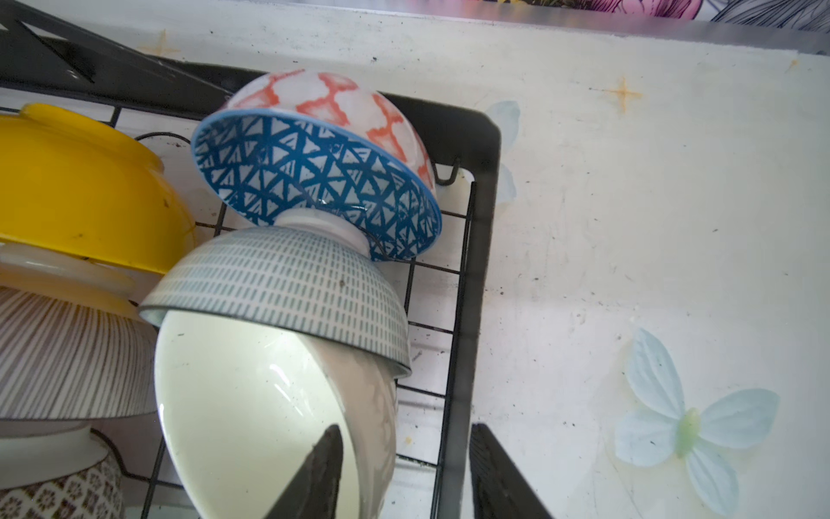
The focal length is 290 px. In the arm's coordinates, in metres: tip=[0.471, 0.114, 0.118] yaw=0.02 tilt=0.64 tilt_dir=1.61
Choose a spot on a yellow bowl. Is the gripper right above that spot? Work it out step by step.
Yellow bowl: at (81, 188)
Spot straight below the gripper: (405, 383)
Offset right in the picture ~ -0.128 m
Offset up in the picture ~ 0.086 m
Picture right, in the arm's axes = (cos(yaw), sin(yaw)) = (cos(0.02), sin(0.02)) = (1.000, 0.020)
Picture up, in the arm's axes = (-sin(yaw), cos(yaw)) = (-0.020, 1.000)
Move = offset right * picture right + offset up * picture up = -0.128 * (1.000, 0.020) + 0.086 * (-0.020, 1.000) = (-0.130, 0.083) m
Target = tip + move = (0.471, 0.114) + (-0.130, 0.083) = (0.341, 0.197) m
Length of the move = sqrt((-0.130)**2 + 0.083**2) = 0.154 m
Lined up (within 0.02 m)? 0.154 >= 0.02, so no
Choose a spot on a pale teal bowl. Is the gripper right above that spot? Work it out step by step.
Pale teal bowl: at (288, 278)
Spot straight below the gripper: (405, 383)
Offset right in the picture ~ -0.039 m
Offset up in the picture ~ 0.050 m
Picture right, in the arm's axes = (cos(yaw), sin(yaw)) = (cos(0.02), sin(0.02)) = (1.000, 0.020)
Picture up, in the arm's axes = (-sin(yaw), cos(yaw)) = (-0.020, 1.000)
Move = offset right * picture right + offset up * picture up = -0.039 * (1.000, 0.020) + 0.050 * (-0.020, 1.000) = (-0.040, 0.049) m
Target = tip + move = (0.471, 0.114) + (-0.040, 0.049) = (0.431, 0.163) m
Length of the move = sqrt((-0.040)**2 + 0.049**2) = 0.063 m
Lined up (within 0.02 m)? 0.063 >= 0.02, so no
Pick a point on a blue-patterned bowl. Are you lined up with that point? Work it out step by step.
Blue-patterned bowl: at (314, 175)
Spot straight below the gripper: (405, 383)
Offset right in the picture ~ -0.058 m
Offset up in the picture ~ 0.123 m
Picture right, in the arm's axes = (cos(yaw), sin(yaw)) = (cos(0.02), sin(0.02)) = (1.000, 0.020)
Picture up, in the arm's axes = (-sin(yaw), cos(yaw)) = (-0.020, 1.000)
Move = offset right * picture right + offset up * picture up = -0.058 * (1.000, 0.020) + 0.123 * (-0.020, 1.000) = (-0.060, 0.122) m
Target = tip + move = (0.471, 0.114) + (-0.060, 0.122) = (0.411, 0.236) m
Length of the move = sqrt((-0.060)**2 + 0.122**2) = 0.136 m
Lined up (within 0.02 m)? 0.136 >= 0.02, so no
